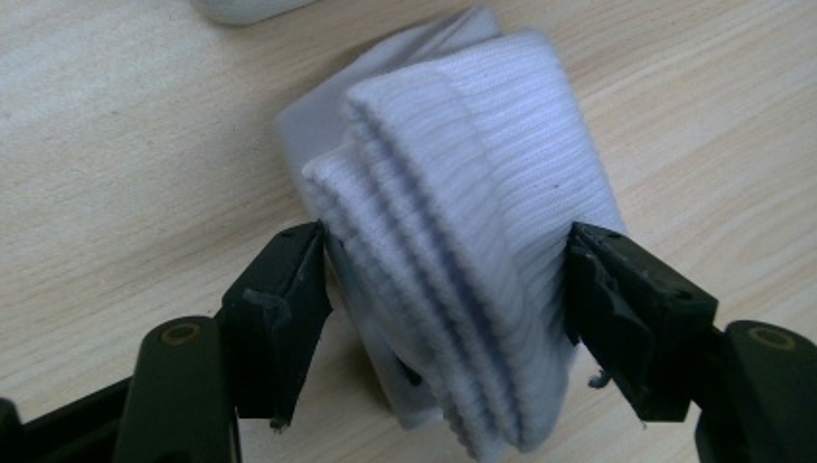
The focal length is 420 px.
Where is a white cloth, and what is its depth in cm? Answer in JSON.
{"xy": [451, 170], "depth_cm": 8.0}
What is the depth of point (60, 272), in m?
0.10
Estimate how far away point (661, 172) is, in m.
0.14
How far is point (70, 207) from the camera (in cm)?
9.9
